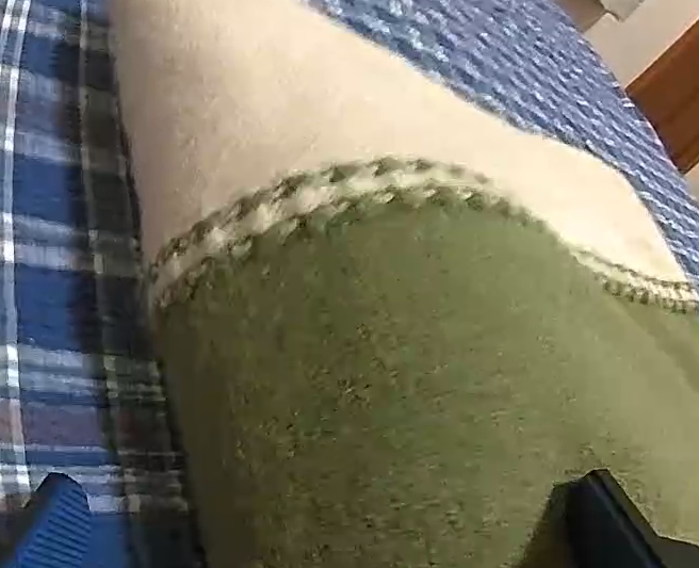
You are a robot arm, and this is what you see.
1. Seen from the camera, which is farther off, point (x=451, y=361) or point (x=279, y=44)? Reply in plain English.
Probably point (x=279, y=44).
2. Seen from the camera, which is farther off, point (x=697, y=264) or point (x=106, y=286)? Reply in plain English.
Probably point (x=697, y=264).
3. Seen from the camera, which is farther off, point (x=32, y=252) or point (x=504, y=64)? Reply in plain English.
Probably point (x=504, y=64).
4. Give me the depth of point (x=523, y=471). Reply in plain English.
The camera is 10.4 cm from point (x=523, y=471).
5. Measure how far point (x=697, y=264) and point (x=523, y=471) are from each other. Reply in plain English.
~50.5 cm
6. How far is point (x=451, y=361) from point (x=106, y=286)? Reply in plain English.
Straight line: 8.3 cm.
